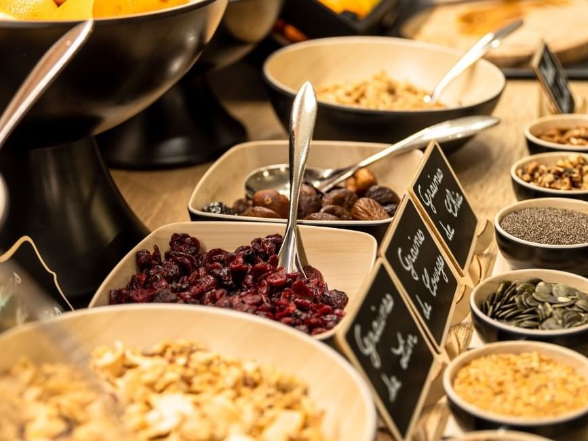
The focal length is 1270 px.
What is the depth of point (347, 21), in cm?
137.2
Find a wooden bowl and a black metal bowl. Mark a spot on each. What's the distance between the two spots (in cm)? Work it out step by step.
Wooden bowl: pixel (319, 248), depth ≈ 93.1 cm
Black metal bowl: pixel (369, 64), depth ≈ 133.6 cm
Gap across the image ≈ 19.4 cm
Depth gap = 133.6 - 93.1 = 40.5 cm
Distance = √(gap across the image² + depth gap²) = √(19.4² + 40.5²) = 44.9 cm
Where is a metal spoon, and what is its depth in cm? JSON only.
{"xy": [340, 174], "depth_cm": 109.0}
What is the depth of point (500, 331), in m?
0.842
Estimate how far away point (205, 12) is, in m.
0.881
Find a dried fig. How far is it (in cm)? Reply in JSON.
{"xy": [260, 212], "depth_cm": 99.4}
